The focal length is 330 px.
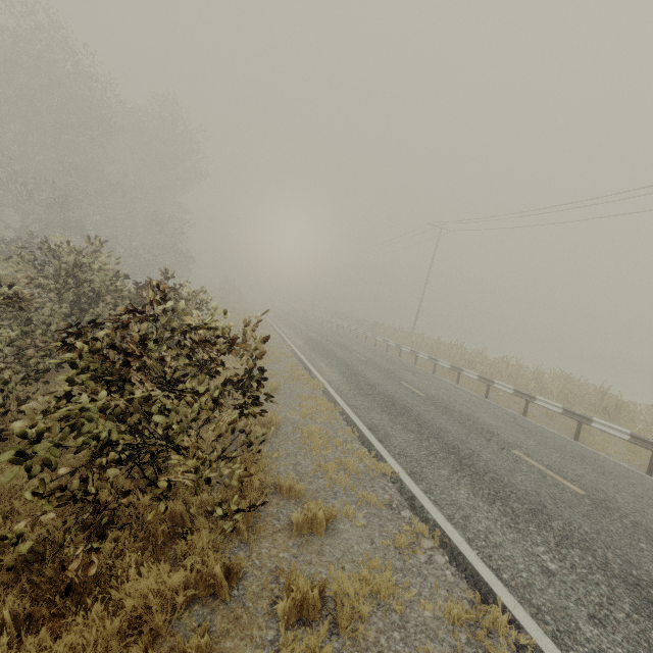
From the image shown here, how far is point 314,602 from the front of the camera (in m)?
3.26

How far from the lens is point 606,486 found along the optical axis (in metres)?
7.09

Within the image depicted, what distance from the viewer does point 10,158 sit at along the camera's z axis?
65.7 feet

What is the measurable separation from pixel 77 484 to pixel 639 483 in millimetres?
11012

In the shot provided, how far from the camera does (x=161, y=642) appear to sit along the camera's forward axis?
116 inches

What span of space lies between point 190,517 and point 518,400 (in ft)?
48.7

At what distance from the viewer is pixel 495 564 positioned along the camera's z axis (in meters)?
4.29

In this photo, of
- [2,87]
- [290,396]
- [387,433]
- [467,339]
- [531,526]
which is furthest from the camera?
[467,339]

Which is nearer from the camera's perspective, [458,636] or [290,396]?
[458,636]

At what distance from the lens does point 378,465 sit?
6.54 meters

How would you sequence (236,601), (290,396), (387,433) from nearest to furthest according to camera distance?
(236,601)
(387,433)
(290,396)

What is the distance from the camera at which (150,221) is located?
3009 cm

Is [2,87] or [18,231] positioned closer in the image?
[2,87]

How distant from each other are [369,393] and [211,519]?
7.51 meters

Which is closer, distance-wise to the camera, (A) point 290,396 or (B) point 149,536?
(B) point 149,536

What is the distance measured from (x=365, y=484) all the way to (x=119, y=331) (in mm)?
4752

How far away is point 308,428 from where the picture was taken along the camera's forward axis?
25.2 feet

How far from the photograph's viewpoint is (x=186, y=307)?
803cm

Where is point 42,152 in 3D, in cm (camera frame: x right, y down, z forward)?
(-2068, -1266, 2377)

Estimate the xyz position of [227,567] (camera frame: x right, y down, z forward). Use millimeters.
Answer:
(-1077, 2613, 3535)

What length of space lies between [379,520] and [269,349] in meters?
12.5

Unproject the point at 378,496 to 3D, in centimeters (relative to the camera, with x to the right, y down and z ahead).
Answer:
(90, 295, 567)
